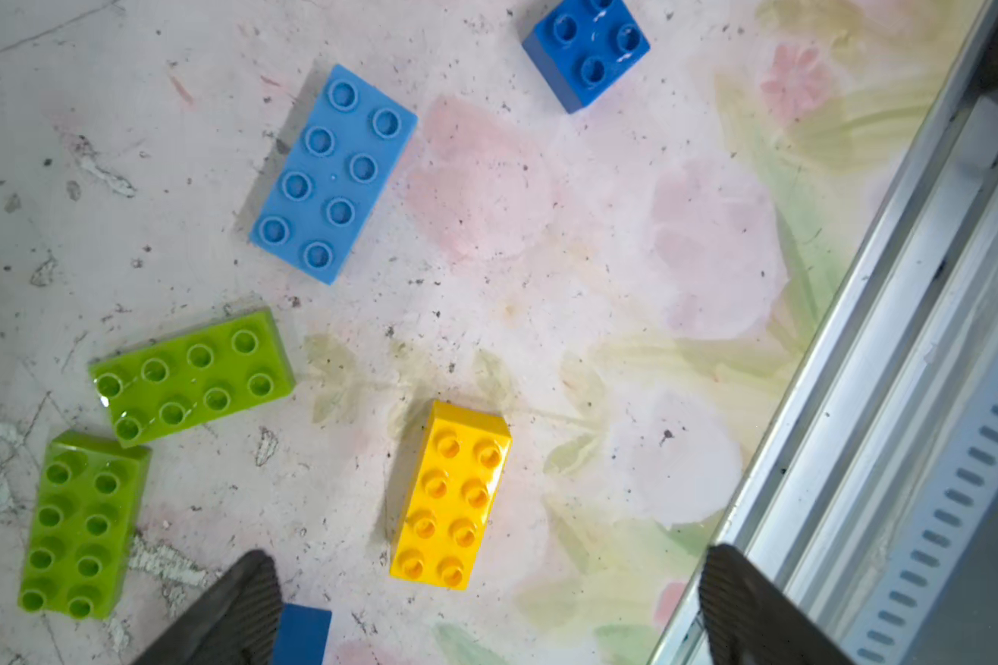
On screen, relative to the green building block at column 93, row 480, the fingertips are lower.
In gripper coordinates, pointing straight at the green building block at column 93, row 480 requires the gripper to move down.
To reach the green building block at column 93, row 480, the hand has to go left.
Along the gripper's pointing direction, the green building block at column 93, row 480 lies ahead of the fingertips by 74 millimeters.
